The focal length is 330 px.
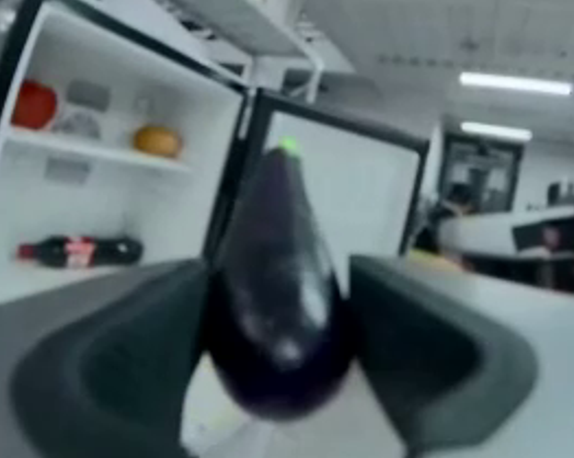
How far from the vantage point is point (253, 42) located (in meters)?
1.950

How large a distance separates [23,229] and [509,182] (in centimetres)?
662.9

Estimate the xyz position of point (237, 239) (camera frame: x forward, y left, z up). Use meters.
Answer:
(0.112, 0.016, -0.004)

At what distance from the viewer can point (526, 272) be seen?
0.820 feet

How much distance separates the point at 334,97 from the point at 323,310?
5743mm

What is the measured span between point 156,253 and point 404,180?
53.8cm

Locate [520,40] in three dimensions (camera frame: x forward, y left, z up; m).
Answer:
(2.647, -2.500, 1.727)

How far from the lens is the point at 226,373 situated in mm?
99

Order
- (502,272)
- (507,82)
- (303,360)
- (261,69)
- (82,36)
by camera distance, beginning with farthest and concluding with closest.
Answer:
(507,82) > (261,69) > (82,36) > (502,272) > (303,360)

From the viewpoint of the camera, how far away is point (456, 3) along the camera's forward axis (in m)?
2.143

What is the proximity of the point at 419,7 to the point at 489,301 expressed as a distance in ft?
11.338

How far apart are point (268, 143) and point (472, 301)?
0.538 meters

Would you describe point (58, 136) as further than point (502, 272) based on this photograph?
Yes

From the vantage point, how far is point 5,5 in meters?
0.266

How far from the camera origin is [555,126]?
177.38 inches

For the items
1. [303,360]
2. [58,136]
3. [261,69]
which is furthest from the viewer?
[261,69]

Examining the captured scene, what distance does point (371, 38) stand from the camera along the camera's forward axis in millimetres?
3524

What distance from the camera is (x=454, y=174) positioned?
5.658 meters

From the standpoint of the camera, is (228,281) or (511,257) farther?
(511,257)

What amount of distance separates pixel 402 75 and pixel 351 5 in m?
1.760

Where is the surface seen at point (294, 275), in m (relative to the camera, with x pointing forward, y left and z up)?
(0.103, -0.002, -0.014)

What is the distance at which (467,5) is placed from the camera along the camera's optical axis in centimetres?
228.7

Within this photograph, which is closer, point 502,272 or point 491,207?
point 502,272
